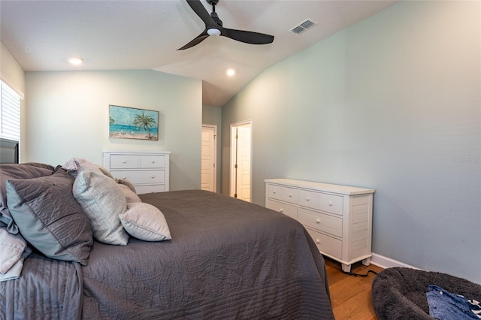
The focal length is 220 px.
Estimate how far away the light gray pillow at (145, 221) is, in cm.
112.7
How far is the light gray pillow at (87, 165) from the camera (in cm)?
149.1
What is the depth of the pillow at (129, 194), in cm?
155.9
